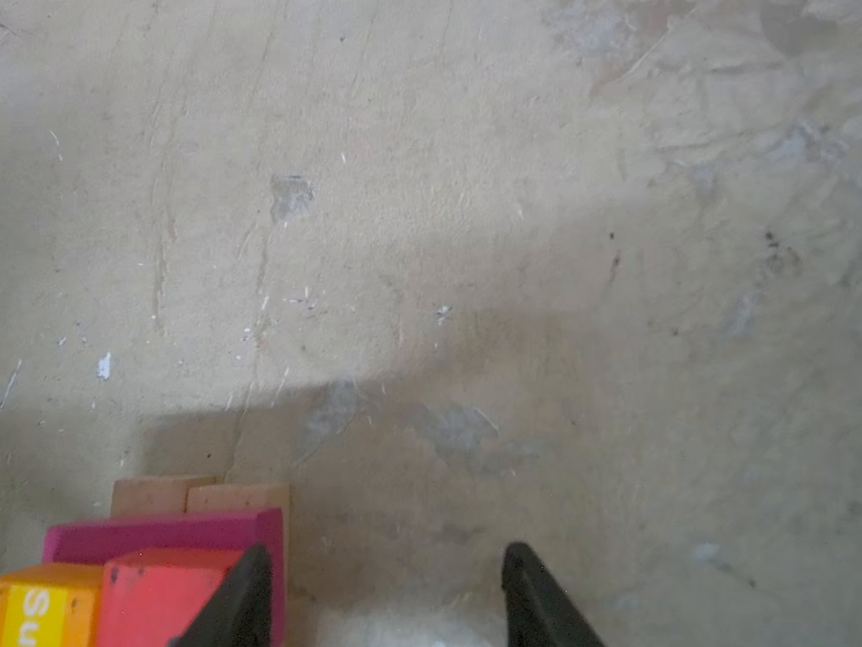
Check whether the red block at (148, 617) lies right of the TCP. no
